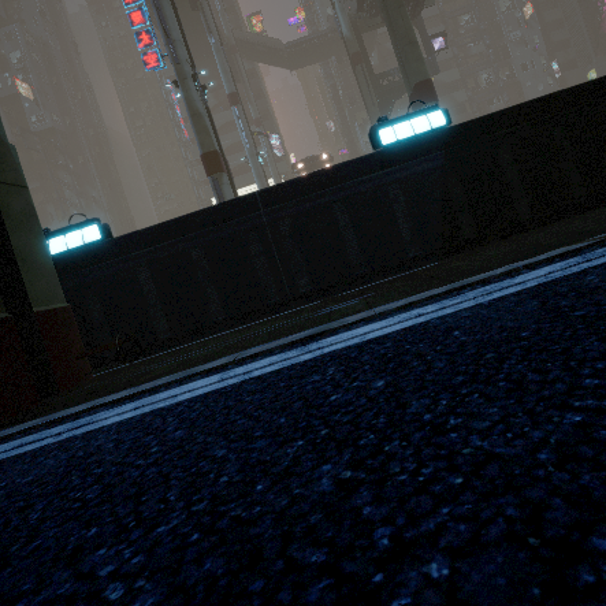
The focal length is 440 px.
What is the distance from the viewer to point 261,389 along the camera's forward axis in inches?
98.4

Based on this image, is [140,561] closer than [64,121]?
Yes

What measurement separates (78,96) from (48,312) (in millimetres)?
77852

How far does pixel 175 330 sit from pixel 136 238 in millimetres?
1629

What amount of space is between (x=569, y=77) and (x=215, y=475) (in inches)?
2925

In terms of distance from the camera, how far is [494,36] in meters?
55.3

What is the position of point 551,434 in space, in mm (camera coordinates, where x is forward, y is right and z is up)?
(1033, 593, -307)

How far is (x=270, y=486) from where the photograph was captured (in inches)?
51.8

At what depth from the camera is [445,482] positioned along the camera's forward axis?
1.01 meters

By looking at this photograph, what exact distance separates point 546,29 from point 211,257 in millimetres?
72226

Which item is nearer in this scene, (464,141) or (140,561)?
(140,561)

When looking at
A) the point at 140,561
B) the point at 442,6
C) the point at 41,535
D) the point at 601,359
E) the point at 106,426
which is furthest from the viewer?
the point at 442,6

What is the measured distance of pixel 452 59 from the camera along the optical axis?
54.2m

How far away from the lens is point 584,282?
2310mm

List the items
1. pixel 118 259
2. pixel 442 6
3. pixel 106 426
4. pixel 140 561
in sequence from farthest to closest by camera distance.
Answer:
pixel 442 6
pixel 118 259
pixel 106 426
pixel 140 561

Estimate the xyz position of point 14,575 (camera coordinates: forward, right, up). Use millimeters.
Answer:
(1368, -791, -742)

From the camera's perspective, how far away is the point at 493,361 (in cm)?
163

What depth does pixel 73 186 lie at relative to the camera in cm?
6197

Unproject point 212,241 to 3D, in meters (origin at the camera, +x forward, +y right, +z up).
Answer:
(7.00, -1.41, 1.01)

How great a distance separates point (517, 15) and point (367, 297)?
69.6m

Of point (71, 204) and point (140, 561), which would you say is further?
point (71, 204)

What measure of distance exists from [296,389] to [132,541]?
1.06 m

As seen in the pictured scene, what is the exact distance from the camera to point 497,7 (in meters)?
54.7
